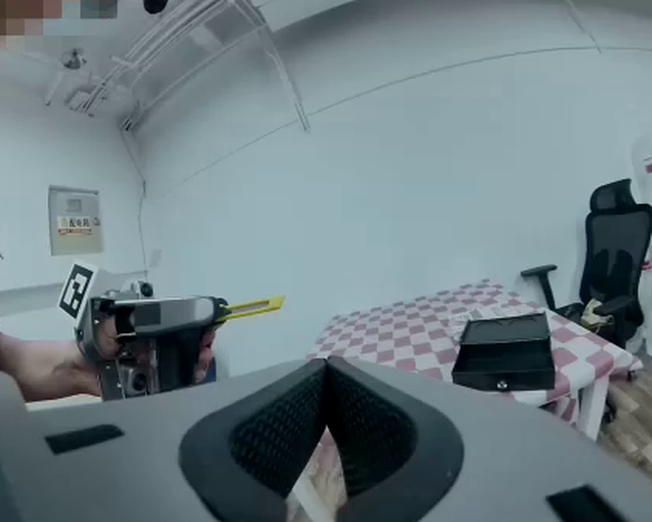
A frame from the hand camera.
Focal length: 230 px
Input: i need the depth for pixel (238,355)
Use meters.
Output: Pixel (238,355) sits about 1.79 metres away.
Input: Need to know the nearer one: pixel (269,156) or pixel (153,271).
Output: Pixel (269,156) is closer.
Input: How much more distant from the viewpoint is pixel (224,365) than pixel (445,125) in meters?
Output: Depth difference is 0.63 metres.
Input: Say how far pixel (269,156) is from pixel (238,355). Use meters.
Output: Around 1.58 metres.
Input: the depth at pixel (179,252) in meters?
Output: Its depth is about 1.87 metres.
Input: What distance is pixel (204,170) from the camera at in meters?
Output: 1.73 metres from the camera.
